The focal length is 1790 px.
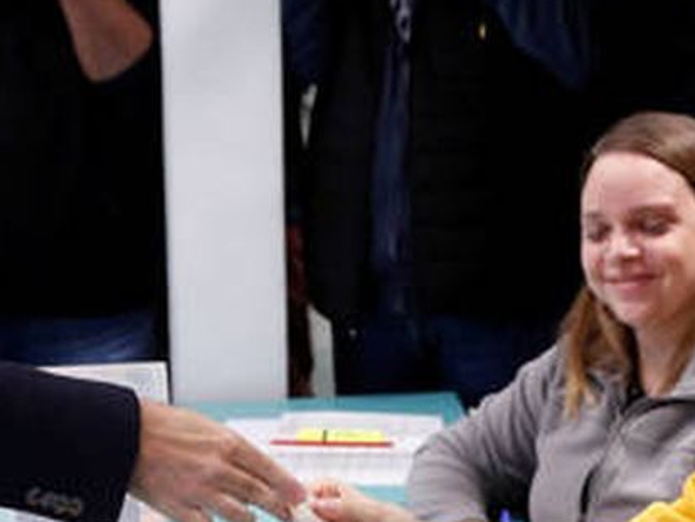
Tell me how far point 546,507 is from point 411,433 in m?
0.44

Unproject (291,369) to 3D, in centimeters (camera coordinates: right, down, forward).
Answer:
(-10, 19, 307)

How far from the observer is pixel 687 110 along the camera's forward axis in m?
2.90

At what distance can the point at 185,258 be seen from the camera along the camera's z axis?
113 inches

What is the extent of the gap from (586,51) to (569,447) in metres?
0.78

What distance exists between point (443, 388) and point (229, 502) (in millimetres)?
1539

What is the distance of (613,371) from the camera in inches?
89.5

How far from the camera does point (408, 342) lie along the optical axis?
9.88 feet

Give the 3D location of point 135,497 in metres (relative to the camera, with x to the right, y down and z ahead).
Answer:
(-0.18, 0.20, 1.49)

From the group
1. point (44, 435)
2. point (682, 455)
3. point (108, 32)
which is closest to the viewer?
point (44, 435)

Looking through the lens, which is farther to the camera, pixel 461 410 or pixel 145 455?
pixel 461 410

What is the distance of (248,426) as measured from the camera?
2.69 metres

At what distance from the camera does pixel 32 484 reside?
1.40 m

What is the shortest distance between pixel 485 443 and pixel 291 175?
809 millimetres

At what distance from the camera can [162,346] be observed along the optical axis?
2.95 meters

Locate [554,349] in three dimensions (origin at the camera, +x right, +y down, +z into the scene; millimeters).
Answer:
(277, 118, 2391)

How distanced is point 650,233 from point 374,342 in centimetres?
87

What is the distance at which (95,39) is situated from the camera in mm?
2764

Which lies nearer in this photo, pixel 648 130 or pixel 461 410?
pixel 648 130

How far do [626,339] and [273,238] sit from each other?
0.79 meters

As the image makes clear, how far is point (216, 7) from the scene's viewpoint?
281cm

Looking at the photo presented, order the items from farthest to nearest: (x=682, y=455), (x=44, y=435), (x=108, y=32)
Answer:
(x=108, y=32) > (x=682, y=455) > (x=44, y=435)
